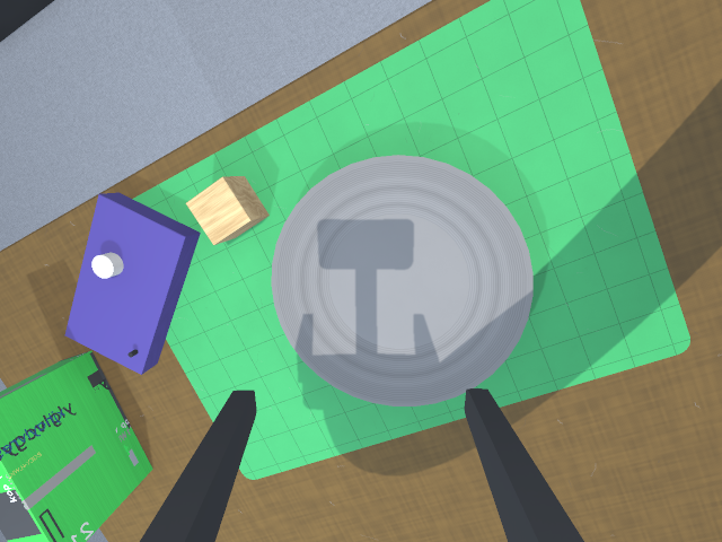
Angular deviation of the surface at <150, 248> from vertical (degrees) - 90°
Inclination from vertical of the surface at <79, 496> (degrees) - 0°
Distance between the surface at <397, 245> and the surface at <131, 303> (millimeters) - 225 mm
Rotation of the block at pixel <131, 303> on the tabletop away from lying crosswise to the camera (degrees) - 65°
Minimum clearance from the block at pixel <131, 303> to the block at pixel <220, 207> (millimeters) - 24 mm
